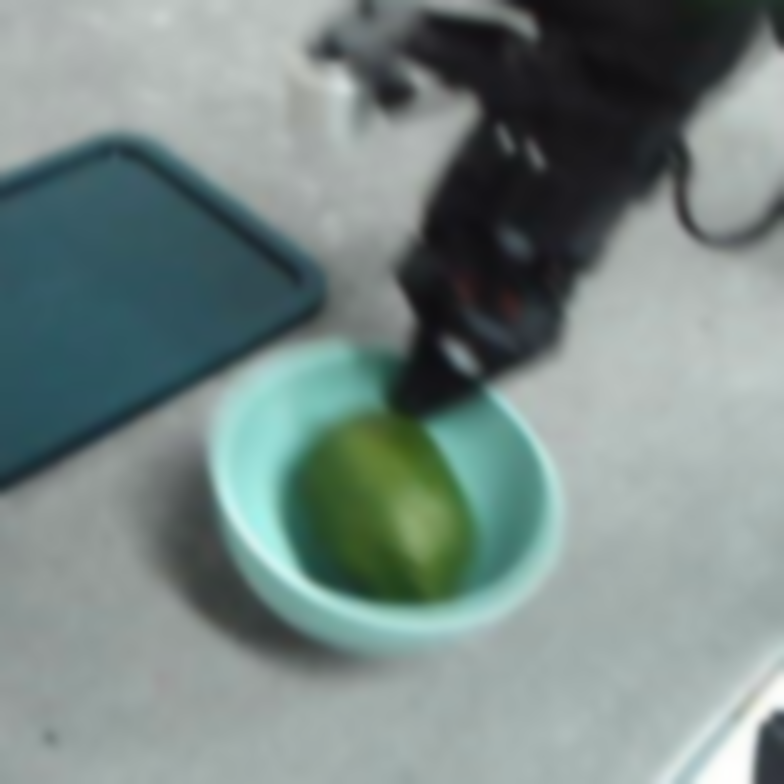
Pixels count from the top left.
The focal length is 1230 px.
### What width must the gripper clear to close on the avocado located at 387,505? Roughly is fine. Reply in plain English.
The width of the avocado located at 387,505 is 6 cm.

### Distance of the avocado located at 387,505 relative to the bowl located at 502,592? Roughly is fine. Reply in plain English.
distance from the bowl located at 502,592 to the avocado located at 387,505 is roughly 5 cm

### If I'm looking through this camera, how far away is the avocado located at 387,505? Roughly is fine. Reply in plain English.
Seen from the camera, the avocado located at 387,505 lies at a depth of 45 cm.

